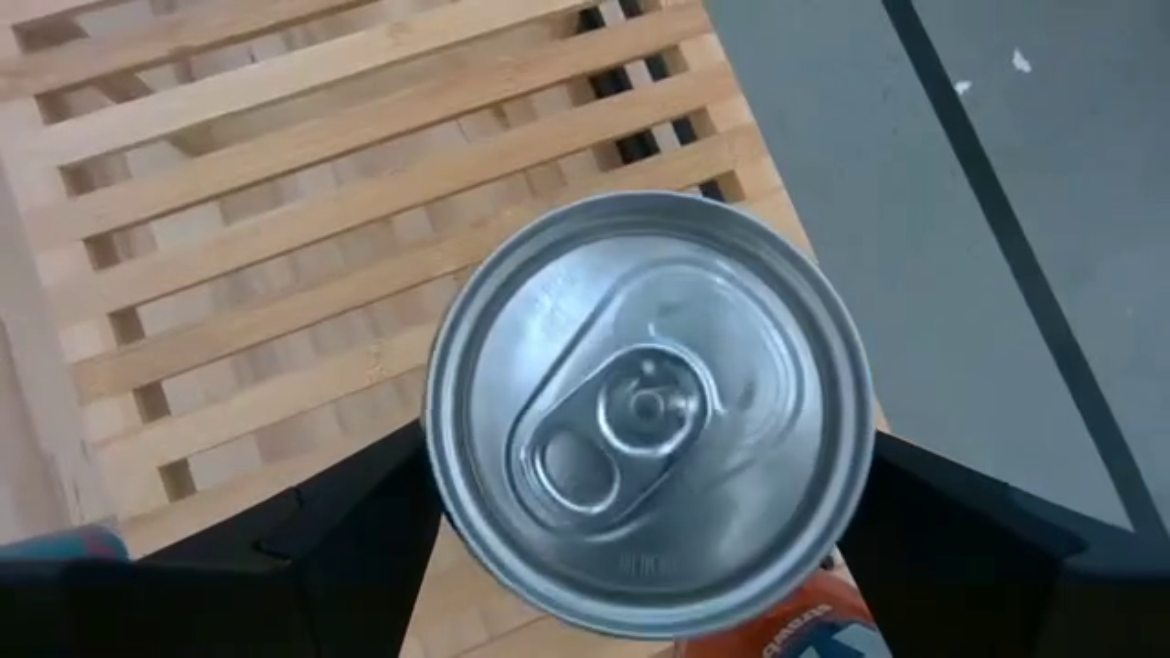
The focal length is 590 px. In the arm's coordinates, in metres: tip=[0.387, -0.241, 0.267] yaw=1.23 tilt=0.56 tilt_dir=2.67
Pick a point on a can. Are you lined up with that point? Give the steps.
Can: pixel (648, 417)
Where the gripper would land: (637, 432)
Offset right in the picture ≈ -0.003 m
Offset up in the picture ≈ 0.001 m
Picture right, in the arm's axes = (cos(yaw), sin(yaw)) = (cos(1.23), sin(1.23)) = (0.334, 0.942)
Picture up, in the arm's axes = (-sin(yaw), cos(yaw)) = (-0.942, 0.334)
Move = offset right × picture right + offset up × picture up = -0.003 × (0.334, 0.942) + 0.001 × (-0.942, 0.334) = (-0.002, -0.002) m
New position = tip + move = (0.387, -0.241) + (-0.002, -0.002) = (0.385, -0.243) m
Length of the move = √((-0.002)² + (-0.002)²) = 0.003 m
Lined up (within 0.02 m)? 0.003 < 0.02, so yes
